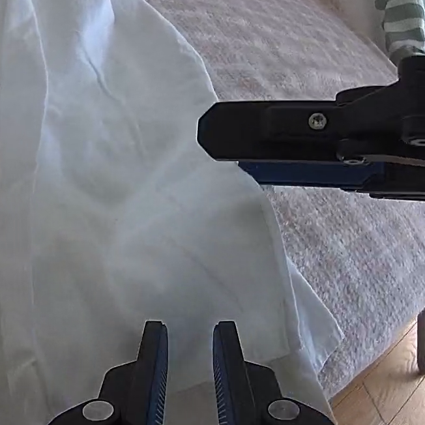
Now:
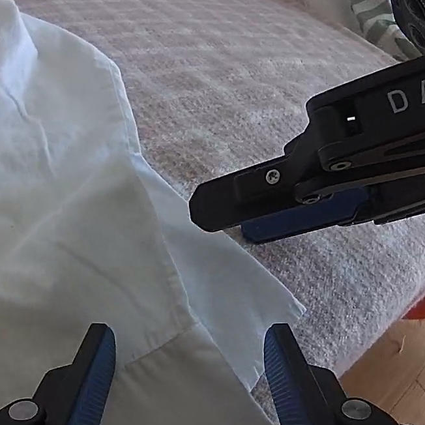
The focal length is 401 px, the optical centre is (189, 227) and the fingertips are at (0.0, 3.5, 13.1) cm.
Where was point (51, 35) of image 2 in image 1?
[129, 2]
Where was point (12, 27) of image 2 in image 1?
out of view
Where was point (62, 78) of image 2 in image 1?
[140, 53]
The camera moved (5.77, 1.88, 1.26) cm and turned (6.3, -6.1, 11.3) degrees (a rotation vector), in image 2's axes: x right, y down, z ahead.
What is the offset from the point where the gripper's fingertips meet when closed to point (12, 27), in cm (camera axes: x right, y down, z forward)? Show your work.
Same point in image 1: out of view, so can't triangulate
Depth ≈ 25.0 cm
Right of the camera ≈ -13.1 cm
Down from the camera ≈ -14.8 cm
From the fingertips = (right, down, depth) − fingertips = (-13.1, -14.8, 25.0) − (0.0, 3.5, 13.1) = (-13.1, -18.3, 11.9) cm
Between the fingers? no
